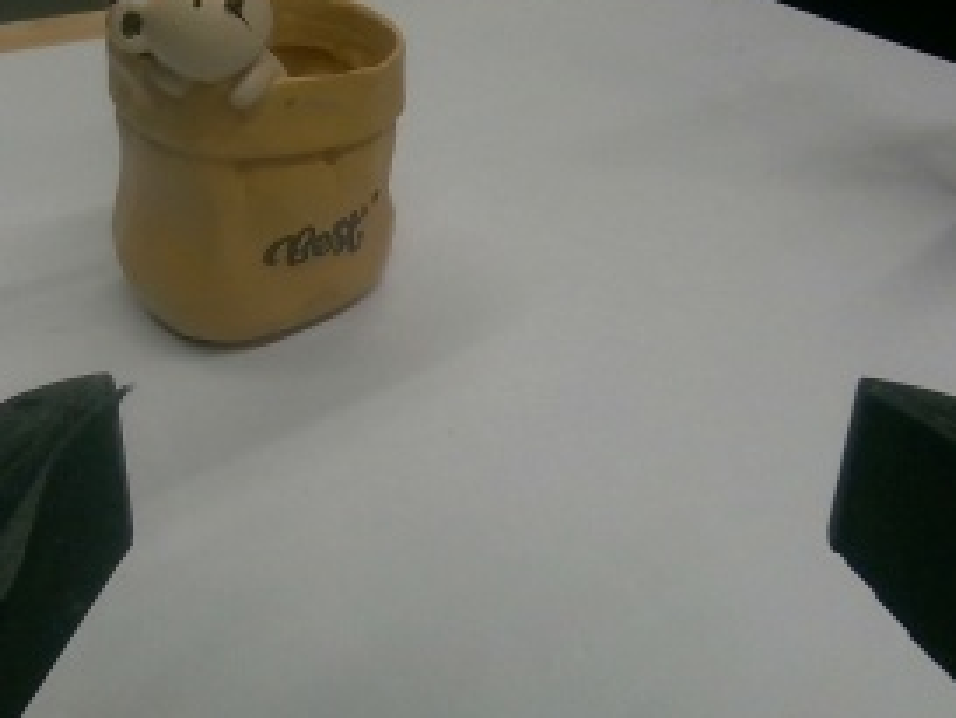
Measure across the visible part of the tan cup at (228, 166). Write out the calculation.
Actual size ~ 7.3 cm
Opposite edges: (120, 166), (390, 166)
Size in pixels = 390 - 120 = 270 px
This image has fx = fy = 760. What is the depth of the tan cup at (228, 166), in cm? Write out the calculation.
Depth = focal length * actual size / size in pixels = 760 * 7.3 / 270 = 20.5 cm
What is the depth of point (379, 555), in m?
0.174
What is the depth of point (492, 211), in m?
0.293
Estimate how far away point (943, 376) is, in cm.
24.5
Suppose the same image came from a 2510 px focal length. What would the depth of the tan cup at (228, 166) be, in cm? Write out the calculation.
Depth = focal length * actual size / size in pixels = 2510 * 7.3 / 270 = 67.9 cm
